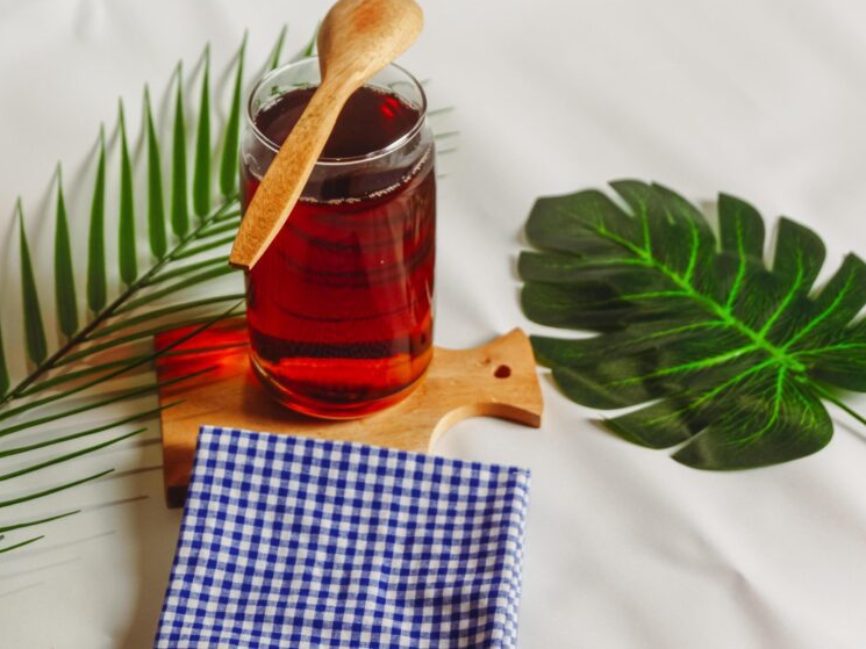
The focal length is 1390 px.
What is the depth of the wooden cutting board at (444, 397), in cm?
78.2
